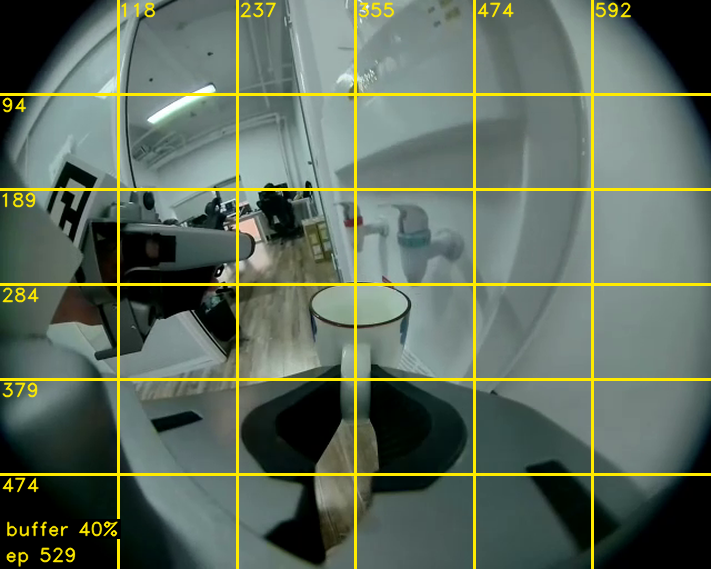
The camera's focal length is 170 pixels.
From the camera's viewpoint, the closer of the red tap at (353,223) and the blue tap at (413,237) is the blue tap.
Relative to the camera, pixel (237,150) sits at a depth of 2816 mm.
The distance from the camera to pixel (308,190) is 3384 mm.
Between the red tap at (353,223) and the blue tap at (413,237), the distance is 106 mm.
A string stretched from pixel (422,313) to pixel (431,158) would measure 174 mm.
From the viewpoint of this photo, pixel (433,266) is 166 mm away.
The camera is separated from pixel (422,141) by 98 mm.
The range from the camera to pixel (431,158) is 107 mm.
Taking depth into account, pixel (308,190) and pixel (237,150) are 2102 mm apart.
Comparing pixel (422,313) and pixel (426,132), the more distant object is pixel (422,313).
